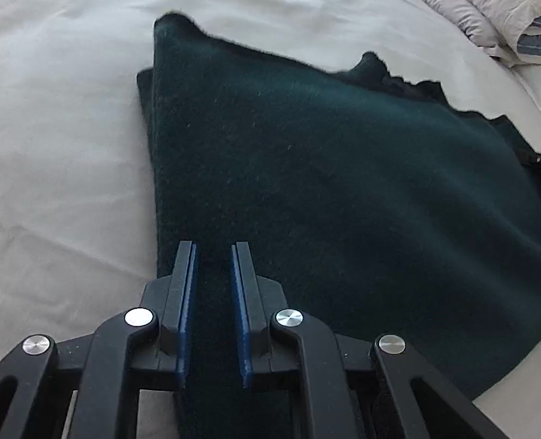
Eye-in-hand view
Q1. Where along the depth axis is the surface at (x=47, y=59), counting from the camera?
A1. 18.6 cm.

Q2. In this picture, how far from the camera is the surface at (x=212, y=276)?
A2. 14.0 cm.

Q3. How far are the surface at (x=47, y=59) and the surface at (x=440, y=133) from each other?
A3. 34.8 cm.

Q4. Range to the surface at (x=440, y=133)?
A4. 29.0 cm.

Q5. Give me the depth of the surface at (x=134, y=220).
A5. 15.5 cm.

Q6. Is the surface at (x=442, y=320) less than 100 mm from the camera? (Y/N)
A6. N.

